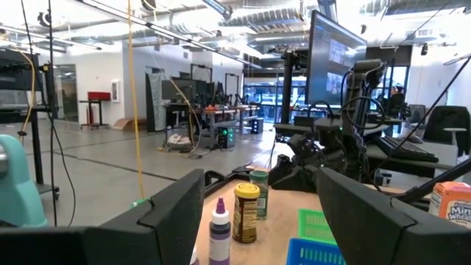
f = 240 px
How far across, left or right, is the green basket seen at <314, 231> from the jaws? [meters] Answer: 0.140 to the right
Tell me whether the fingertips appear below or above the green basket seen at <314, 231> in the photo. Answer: Above.
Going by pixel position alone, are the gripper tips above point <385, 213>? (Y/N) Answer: Y.
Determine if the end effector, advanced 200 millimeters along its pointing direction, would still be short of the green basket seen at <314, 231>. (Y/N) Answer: Y.
